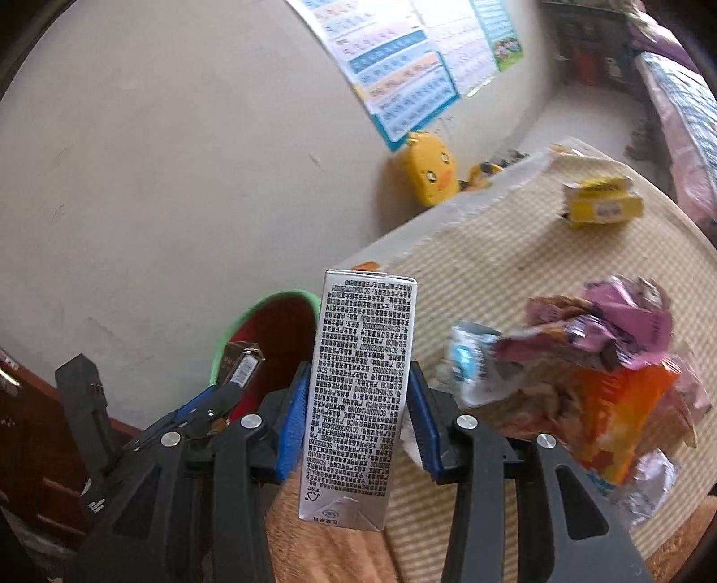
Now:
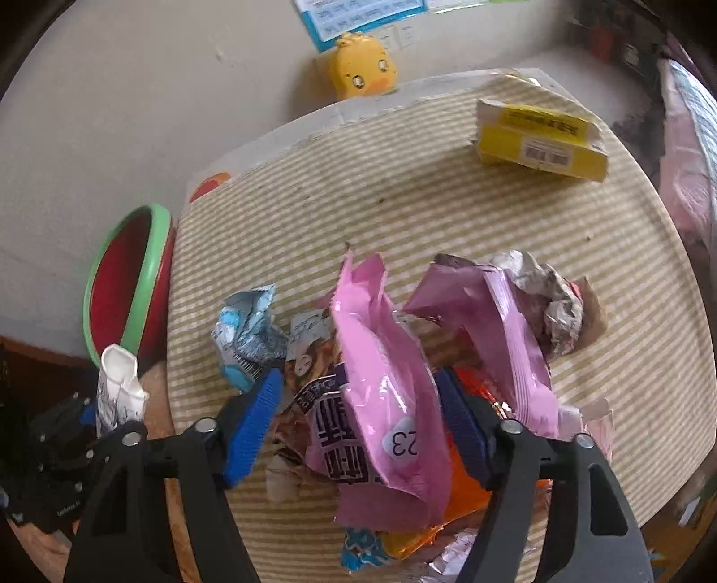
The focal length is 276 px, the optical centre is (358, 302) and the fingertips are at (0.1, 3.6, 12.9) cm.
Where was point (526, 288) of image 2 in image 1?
[630, 290]
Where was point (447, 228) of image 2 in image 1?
[567, 277]
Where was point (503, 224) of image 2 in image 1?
[596, 266]
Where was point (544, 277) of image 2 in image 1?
[636, 282]
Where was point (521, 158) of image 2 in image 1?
[596, 218]
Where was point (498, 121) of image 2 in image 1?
[578, 197]
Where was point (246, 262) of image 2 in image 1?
[430, 328]
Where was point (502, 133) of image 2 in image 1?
[583, 205]
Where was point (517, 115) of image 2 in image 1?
[587, 190]
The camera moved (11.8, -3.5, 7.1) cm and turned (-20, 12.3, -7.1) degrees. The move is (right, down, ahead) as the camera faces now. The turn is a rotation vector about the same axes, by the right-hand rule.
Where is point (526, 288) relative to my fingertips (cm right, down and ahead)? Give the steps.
In image 1: (630, 290)
Lens distortion: too large to triangulate
Depth ≈ 11.5 cm
Right of the camera ≈ 8.1 cm
Down from the camera ≈ -0.7 cm
From the fingertips = (right, down, depth) - fingertips = (8.1, -0.7, 11.5) - (0.1, 3.6, 12.9) = (8.0, -4.3, -1.4) cm
Between the fingers? no
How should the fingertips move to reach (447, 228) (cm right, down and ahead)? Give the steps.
In image 1: (567, 277)
Lens distortion: too large to triangulate
Depth ≈ 19.3 cm
Right of the camera ≈ 6.5 cm
Down from the camera ≈ -5.5 cm
From the fingertips = (right, down, depth) - fingertips = (6.5, -5.5, 19.3) - (0.1, 3.6, 12.9) = (6.4, -9.1, 6.4) cm
Between the fingers? no
